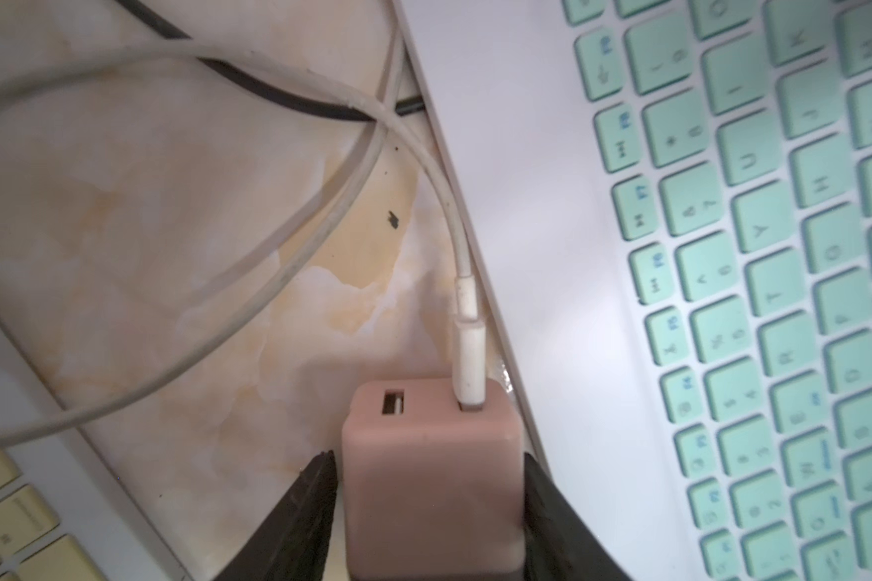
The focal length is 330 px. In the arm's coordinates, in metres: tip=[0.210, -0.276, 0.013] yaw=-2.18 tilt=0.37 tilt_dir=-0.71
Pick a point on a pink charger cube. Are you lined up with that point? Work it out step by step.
Pink charger cube: at (432, 492)
Where the gripper would land: (417, 475)
Error right in the image ≈ 0.003 m
Error up in the image ≈ 0.012 m, after correcting for the viewing angle (in raw pixels, the point is below the landing spot)
Image right, in the arm's axes = (cos(yaw), sin(yaw)) = (cos(-2.18), sin(-2.18)) = (-0.572, -0.820)
Image up, in the arm's axes = (-sin(yaw), cos(yaw)) = (0.820, -0.572)
Move = error right × image right + error up × image up = 0.003 × (-0.572, -0.820) + 0.012 × (0.820, -0.572) = (0.008, -0.009) m
Goal = tip + move = (0.210, -0.276) + (0.008, -0.009) = (0.218, -0.285) m
Distance to move = √(0.008² + (-0.009)²) = 0.012 m
Lined up (within 0.02 m)? 0.012 < 0.02, so yes
